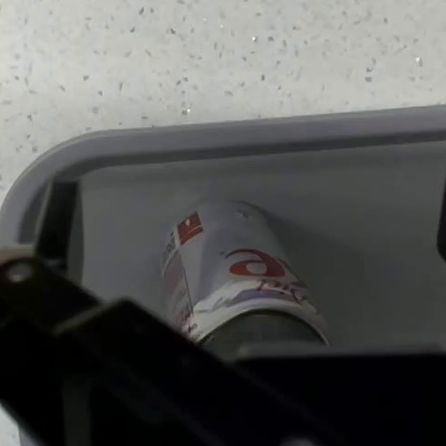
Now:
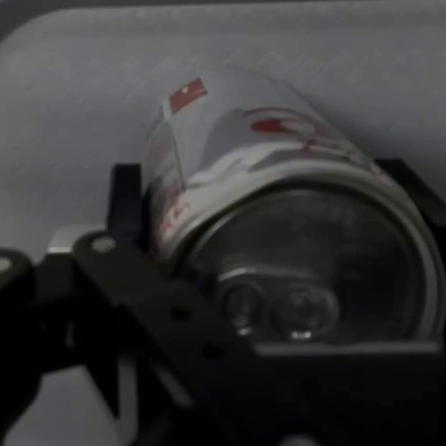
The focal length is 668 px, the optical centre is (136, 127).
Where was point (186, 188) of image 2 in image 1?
[194, 312]
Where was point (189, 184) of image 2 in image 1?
[195, 309]
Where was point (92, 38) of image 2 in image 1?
[124, 184]
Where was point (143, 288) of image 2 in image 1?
on the gripper
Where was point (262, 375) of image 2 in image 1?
on the gripper
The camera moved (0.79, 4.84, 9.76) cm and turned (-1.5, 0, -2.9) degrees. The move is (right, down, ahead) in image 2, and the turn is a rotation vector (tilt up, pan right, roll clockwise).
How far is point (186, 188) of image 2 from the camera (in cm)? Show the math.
Match in image 1: (194, 312)
Lens distortion: small
Without the rotation = (194, 312) rotated by (1.5, 0, 2.9) degrees = (185, 296)
Shift in y = 296 - 188 = 108 px
Pixels from centre = 296 - 127 = 169 px
Depth = (focal length × move down - pixels from centre × move ahead) / shift = (668 × 4.84 - 169 × 9.76) / 108 = (3233.12 - 1649.44) / 108 = 1583.68 / 108 = 14.7 cm
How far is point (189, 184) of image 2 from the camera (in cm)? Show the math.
Match in image 1: (195, 309)
Lens distortion: small
Without the rotation = (195, 309) rotated by (1.5, 0, 2.9) degrees = (186, 293)
Shift in y = 293 - 184 = 109 px
Pixels from centre = 293 - 127 = 166 px
Depth = (focal length × move down - pixels from centre × move ahead) / shift = (668 × 4.84 - 166 × 9.76) / 109 = (3233.12 - 1620.16) / 109 = 1612.96 / 109 = 14.8 cm
